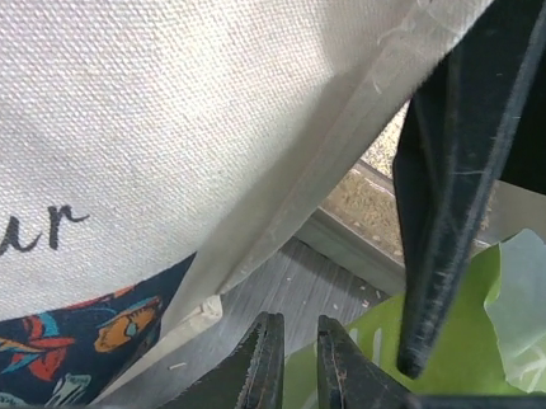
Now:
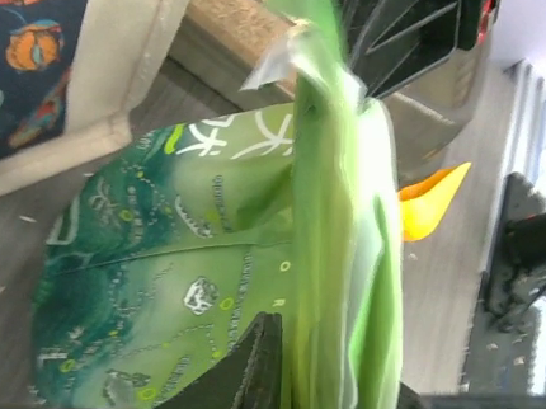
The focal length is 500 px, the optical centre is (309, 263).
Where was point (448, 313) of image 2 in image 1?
out of view
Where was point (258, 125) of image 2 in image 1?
hidden
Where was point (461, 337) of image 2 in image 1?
out of view
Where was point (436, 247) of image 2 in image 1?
hidden
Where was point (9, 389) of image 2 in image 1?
out of view
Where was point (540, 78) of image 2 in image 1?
out of view
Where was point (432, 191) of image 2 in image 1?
hidden
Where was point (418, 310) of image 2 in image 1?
out of view
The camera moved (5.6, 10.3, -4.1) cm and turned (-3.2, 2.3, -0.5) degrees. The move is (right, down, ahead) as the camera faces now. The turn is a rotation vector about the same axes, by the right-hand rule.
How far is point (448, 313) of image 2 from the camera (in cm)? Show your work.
Match in image 1: out of view, so can't triangulate
Depth by eye ≈ 50.1 cm
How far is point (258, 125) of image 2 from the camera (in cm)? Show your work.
Match in image 1: hidden, so can't triangulate
Depth by eye ≈ 21.9 cm
